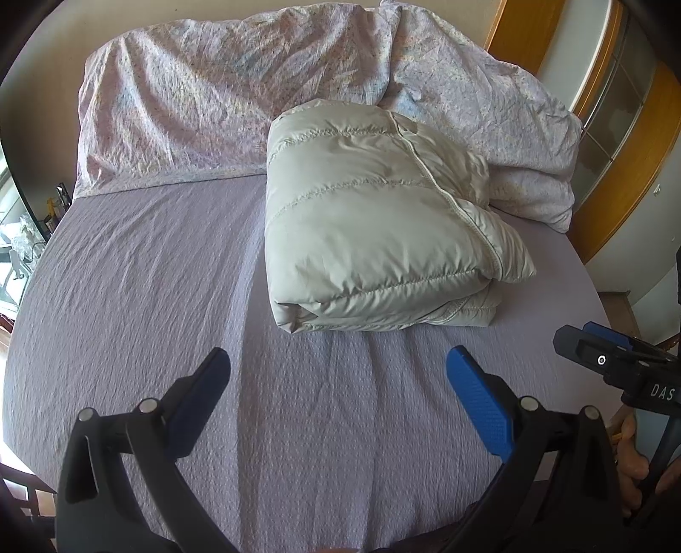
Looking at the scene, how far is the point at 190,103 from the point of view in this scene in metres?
0.280

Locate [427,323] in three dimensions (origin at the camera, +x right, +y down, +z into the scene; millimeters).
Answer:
(100, 51, 284)

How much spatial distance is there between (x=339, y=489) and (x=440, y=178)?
11.90 inches

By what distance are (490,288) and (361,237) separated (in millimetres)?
156

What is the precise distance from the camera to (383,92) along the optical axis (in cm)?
34.6

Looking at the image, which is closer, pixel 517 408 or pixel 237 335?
pixel 517 408

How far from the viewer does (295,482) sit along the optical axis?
168 millimetres

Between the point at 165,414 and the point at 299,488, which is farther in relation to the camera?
the point at 299,488

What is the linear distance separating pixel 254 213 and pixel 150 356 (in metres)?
0.222

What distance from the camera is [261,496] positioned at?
0.154m

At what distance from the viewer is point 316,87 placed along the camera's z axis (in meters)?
0.320

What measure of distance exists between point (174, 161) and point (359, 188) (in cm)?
33.0

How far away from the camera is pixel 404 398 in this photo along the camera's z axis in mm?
229

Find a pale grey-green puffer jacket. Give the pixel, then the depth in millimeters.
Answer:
(374, 221), 194 millimeters

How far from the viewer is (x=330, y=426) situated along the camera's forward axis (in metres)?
0.203

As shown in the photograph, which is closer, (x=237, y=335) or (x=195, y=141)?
(x=237, y=335)

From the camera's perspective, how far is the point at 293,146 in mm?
242

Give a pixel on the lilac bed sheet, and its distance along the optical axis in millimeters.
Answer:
(140, 289), 233 millimeters

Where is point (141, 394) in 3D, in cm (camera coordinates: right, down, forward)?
(-18.6, 10.9, 17.5)
